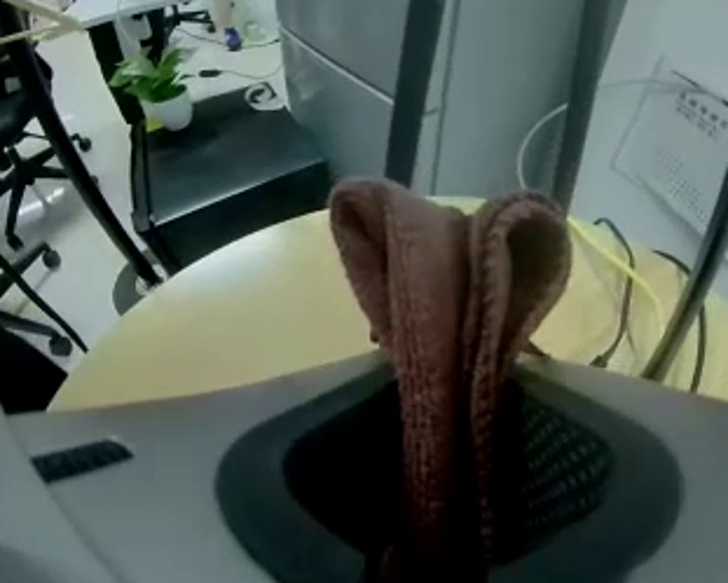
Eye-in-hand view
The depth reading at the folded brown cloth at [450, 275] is 9.1 cm.
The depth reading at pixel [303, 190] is 73.6 cm.
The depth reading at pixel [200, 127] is 77.4 cm.
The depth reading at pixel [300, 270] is 28.3 cm.
